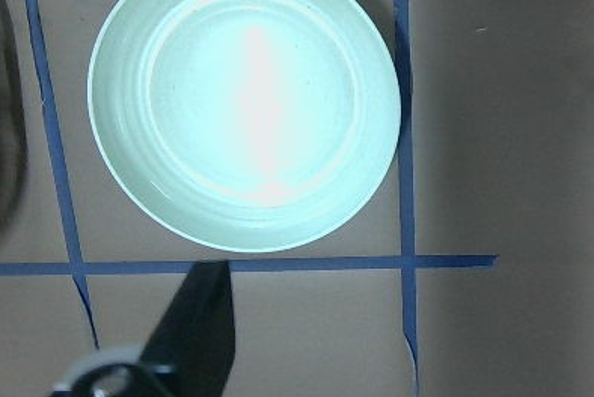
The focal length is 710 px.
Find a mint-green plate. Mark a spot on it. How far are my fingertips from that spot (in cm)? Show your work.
Where the fingertips would meet: at (442, 277), depth ~ 15.9 cm
Mint-green plate: at (244, 94), depth ~ 46.3 cm
Ahead = object depth - fingertip depth = 46.3 - 15.9 = 30.4 cm
Right of the fingertips ~ -10.8 cm
Down from the fingertips ~ -4.6 cm
Distance = sqrt(ahead**2 + right**2 + down**2) = sqrt(30.4**2 + (-10.8)**2 + (-4.6)**2) = 32.6 cm
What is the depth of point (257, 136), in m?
0.47
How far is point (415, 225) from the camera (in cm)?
49.1
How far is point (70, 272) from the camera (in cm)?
50.9
